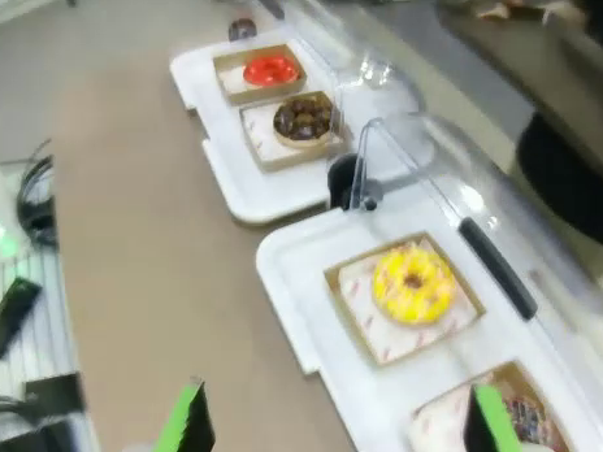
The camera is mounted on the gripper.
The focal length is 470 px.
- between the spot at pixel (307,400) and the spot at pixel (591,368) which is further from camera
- It's the spot at pixel (307,400).
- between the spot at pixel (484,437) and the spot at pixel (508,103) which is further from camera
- It's the spot at pixel (508,103).
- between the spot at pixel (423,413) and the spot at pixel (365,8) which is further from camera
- It's the spot at pixel (365,8).
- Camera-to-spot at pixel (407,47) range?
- Close to 257.1 centimetres.
